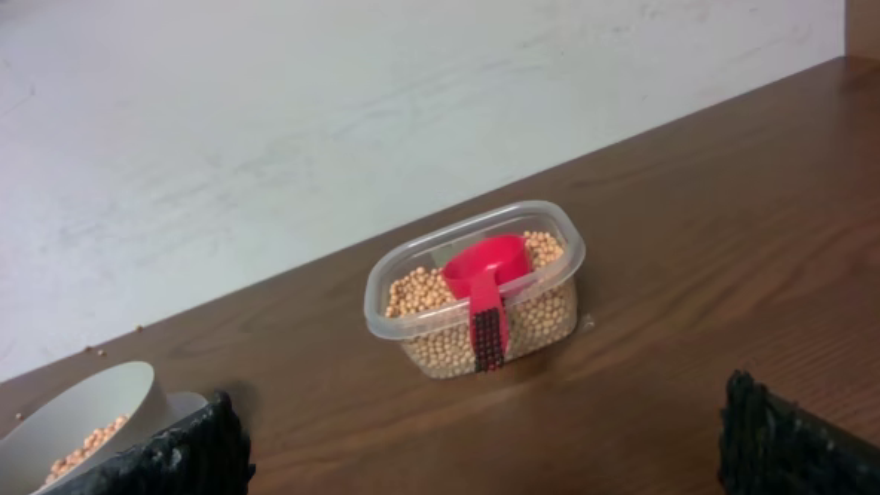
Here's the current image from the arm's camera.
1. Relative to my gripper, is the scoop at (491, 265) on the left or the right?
right
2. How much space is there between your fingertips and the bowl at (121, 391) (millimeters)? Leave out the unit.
391
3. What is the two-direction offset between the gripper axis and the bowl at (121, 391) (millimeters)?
left 273 and down 172
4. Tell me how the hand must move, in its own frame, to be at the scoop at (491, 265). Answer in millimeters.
right 12, down 69 and forward 235
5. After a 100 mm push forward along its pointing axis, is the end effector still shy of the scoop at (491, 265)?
Yes.
